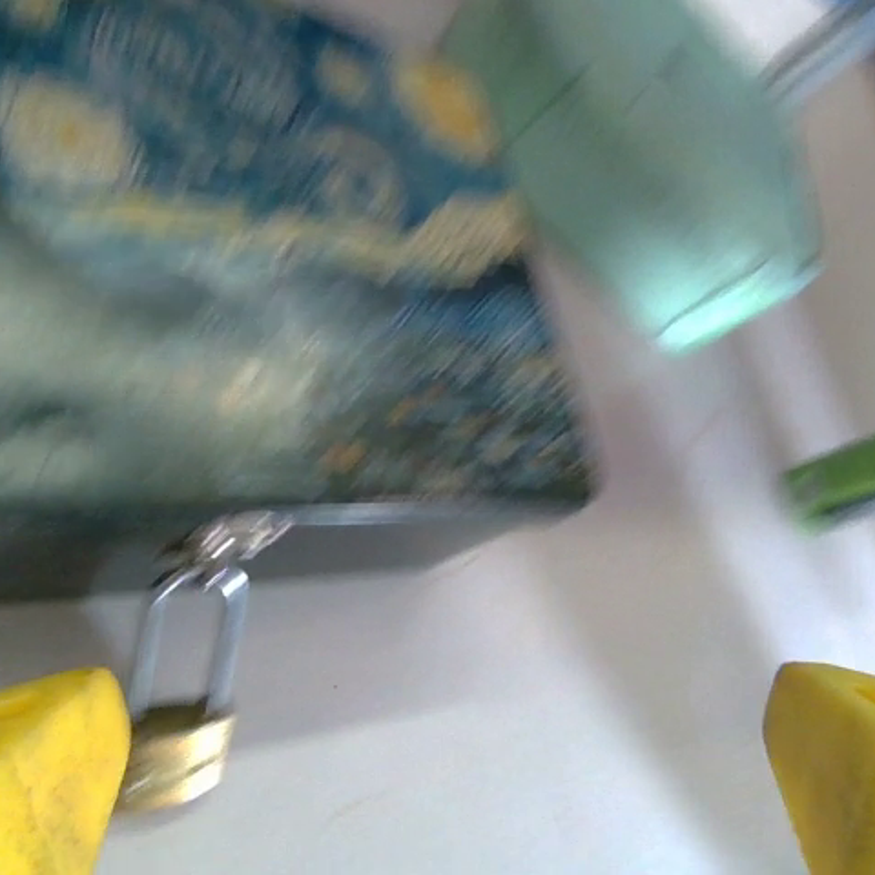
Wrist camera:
Q: Is the gripper located right or left of the padlock near x=179, y=751 in the camera view?
A: Right.
Q: Compare the painted box near x=214, y=274 and the clasp near x=223, y=538: which one is closer to the gripper's fingertips?
A: The clasp.
Q: As seen in this image, should the gripper go down or up to line up with the padlock near x=179, y=751?
A: Down.
Q: moving the gripper 0.077m forward: do the fingertips end up past the padlock near x=179, y=751? Yes or no?
A: Yes.
